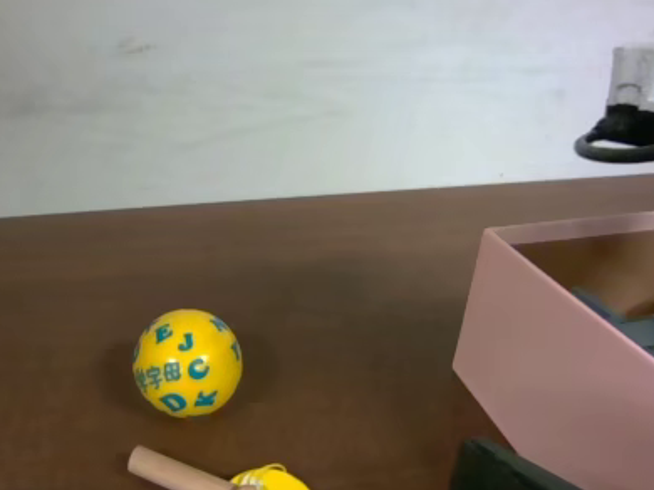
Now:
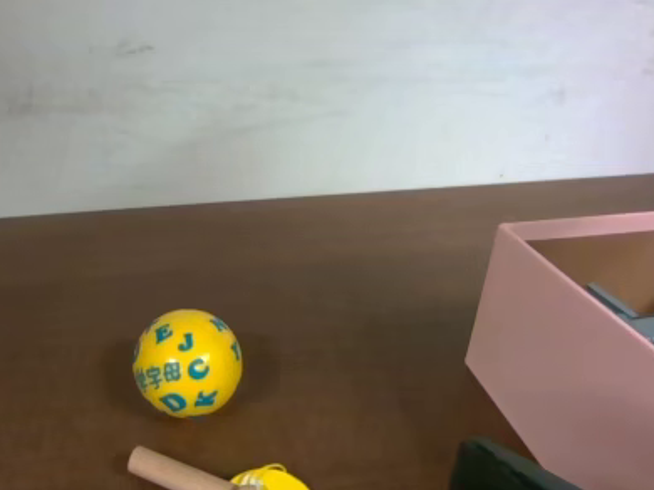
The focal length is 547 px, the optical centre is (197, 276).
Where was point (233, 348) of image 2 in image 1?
[233, 348]
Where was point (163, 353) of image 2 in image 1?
[163, 353]
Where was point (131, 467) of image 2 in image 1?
[131, 467]
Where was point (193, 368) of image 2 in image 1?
[193, 368]
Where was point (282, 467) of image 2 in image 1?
[282, 467]
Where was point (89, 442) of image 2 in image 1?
[89, 441]
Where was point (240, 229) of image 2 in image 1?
[240, 228]
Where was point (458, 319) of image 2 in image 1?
[458, 320]
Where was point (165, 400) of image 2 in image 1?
[165, 400]
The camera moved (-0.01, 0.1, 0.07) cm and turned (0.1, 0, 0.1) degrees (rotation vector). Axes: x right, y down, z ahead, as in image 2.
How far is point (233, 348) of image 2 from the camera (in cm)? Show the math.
Match in image 1: (233, 348)
Lens distortion: small
Without the rotation = (233, 348) rotated by (-0.1, 0, -0.1) degrees = (233, 349)
Shift in y = 349 - 348 = 1 px, too small to triangulate
Estimated depth: about 32.0 cm
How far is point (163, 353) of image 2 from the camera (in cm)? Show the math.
Match in image 1: (163, 353)
Lens distortion: small
Without the rotation = (163, 353) rotated by (-0.1, 0, -0.1) degrees = (163, 354)
Shift in y = 354 - 353 = 1 px, too small to triangulate
Estimated depth: about 30.5 cm
